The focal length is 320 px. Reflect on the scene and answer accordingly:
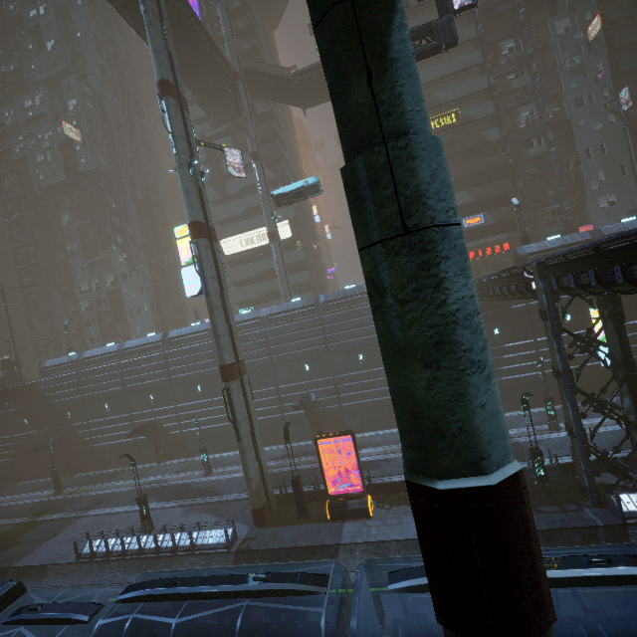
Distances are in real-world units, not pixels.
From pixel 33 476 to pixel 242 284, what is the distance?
3534 cm

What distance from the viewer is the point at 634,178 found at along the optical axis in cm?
3738

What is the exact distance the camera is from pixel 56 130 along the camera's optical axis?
50281 millimetres

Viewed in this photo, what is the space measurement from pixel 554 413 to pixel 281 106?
184 ft

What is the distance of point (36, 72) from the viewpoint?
2066 inches

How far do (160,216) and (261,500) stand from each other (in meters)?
56.6

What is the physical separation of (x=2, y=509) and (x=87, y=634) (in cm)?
3337

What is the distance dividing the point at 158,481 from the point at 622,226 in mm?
46772

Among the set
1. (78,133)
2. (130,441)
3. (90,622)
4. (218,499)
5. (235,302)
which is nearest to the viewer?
(90,622)

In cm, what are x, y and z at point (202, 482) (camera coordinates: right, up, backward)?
(-1015, -1434, -2789)

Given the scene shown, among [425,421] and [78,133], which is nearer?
[425,421]

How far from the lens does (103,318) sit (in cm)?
5494

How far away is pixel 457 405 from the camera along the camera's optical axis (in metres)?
2.20

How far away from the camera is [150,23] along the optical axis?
1970cm

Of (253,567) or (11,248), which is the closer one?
(253,567)

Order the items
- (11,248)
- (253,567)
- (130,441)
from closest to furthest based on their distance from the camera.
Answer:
(253,567) → (130,441) → (11,248)

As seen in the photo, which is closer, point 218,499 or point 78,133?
point 218,499

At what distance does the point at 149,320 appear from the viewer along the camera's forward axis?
51562mm

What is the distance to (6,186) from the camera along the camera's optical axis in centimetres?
5450

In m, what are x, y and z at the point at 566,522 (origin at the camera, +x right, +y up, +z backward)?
(11.48, -9.41, -14.72)

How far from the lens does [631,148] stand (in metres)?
36.2

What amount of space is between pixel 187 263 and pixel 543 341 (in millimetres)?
29152

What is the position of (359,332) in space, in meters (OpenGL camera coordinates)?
(3.96, -1.38, -30.50)
